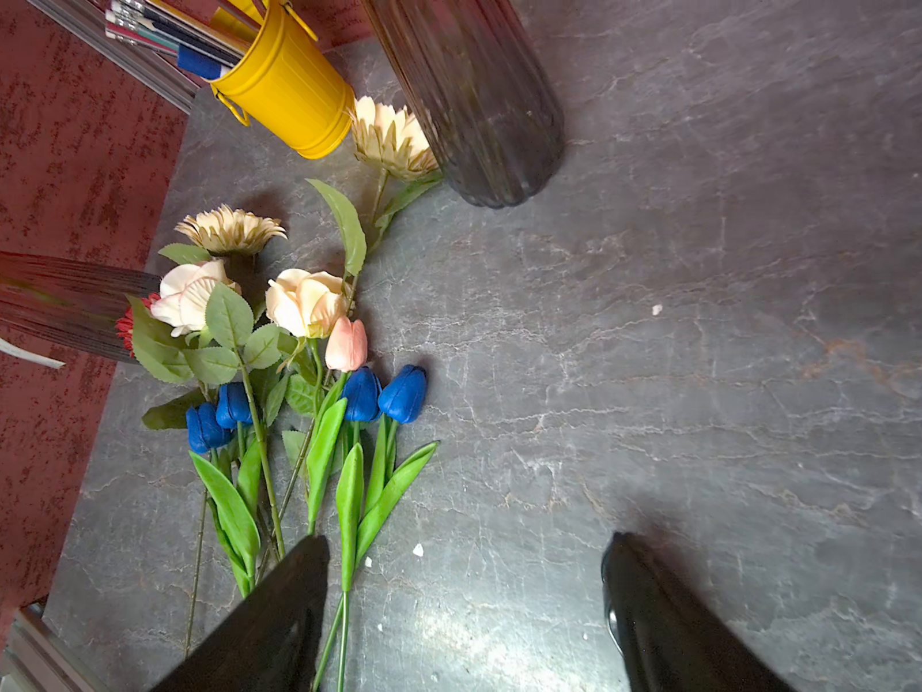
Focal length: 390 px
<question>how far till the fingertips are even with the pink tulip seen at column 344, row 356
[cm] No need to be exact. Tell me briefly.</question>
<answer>I'd say 23 centimetres.</answer>
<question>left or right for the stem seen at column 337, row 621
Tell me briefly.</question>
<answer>Left!</answer>
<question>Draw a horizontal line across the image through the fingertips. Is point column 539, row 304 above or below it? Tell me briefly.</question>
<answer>Point column 539, row 304 appears above the fingertips in the image.</answer>
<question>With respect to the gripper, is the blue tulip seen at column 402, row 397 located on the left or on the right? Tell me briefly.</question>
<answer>I'm going with left.</answer>
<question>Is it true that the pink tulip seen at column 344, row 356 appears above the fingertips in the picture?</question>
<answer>Yes.</answer>
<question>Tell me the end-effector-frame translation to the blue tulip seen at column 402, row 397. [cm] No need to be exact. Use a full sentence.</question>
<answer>Shift 5 centimetres to the left, 8 centimetres down and 19 centimetres forward.</answer>
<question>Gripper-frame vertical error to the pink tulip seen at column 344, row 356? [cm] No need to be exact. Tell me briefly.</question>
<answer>Go 7 centimetres down.</answer>
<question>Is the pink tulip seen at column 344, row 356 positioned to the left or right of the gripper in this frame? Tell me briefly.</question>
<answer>Left!</answer>
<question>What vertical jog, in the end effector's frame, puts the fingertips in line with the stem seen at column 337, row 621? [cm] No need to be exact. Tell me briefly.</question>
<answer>Go 24 centimetres down.</answer>
